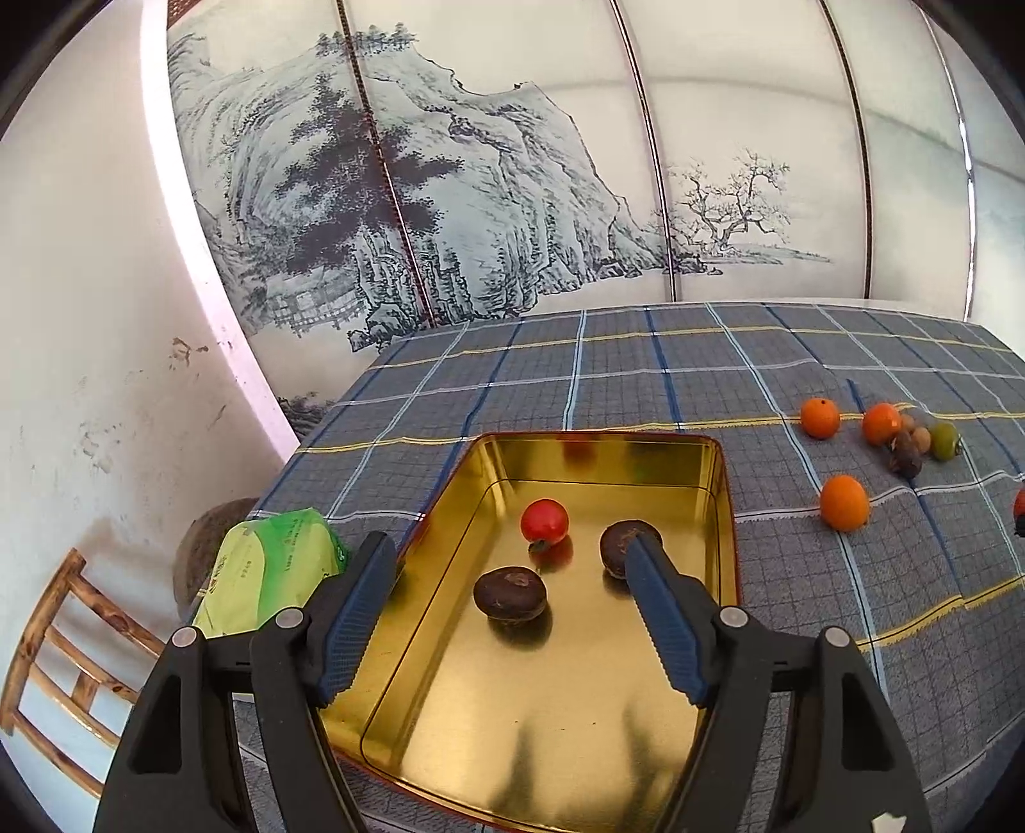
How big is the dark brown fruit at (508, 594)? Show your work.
Real size ≈ 4.0 cm
Edges: (474, 600), (546, 589)
Size in pixels = sqrt((546 - 474)^2 + (600 - 589)^2) = 73 px
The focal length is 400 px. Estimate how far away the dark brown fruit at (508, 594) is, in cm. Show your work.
Distance = focal length * real size / size in pixels = 400 * 4.0 / 73 = 21.9 cm
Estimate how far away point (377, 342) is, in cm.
81.7
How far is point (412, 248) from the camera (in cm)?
69.3
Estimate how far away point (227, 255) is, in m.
0.678
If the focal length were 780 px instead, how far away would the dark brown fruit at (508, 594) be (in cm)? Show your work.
Distance = focal length * real size / size in pixels = 780 * 4.0 / 73 = 42.7 cm
